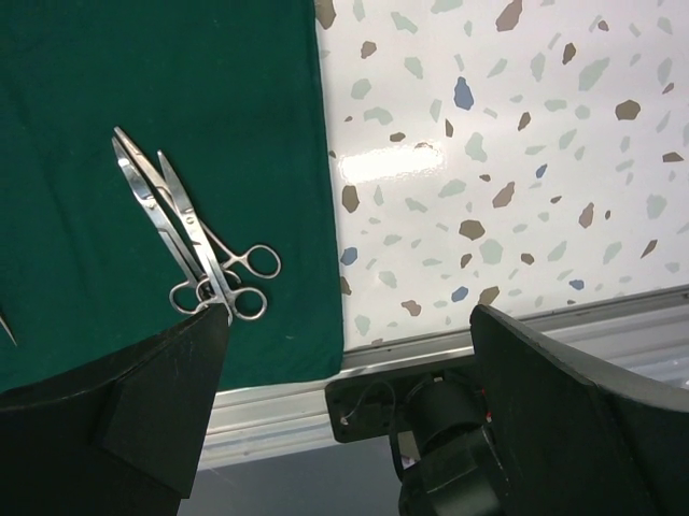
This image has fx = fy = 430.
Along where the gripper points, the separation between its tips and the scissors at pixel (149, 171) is 141 millimetres.
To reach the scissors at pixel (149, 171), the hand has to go left.
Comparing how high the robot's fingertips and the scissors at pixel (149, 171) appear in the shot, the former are lower.
